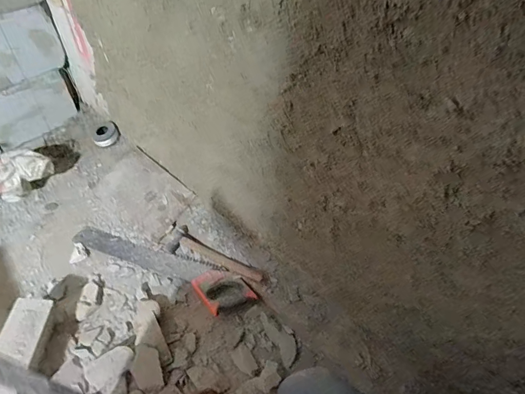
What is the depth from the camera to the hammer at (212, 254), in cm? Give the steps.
Edges: (166, 243), (265, 277)
Real span parallel to the image plane: about 28.3 cm
Span in pixels = sqrt((265 - 166)^2 + (277 - 243)^2) = 105 px
Focal length: about 370 px
Depth = focal length * real span / span in pixels = 370 * 28.3 / 105 = 99.7 cm
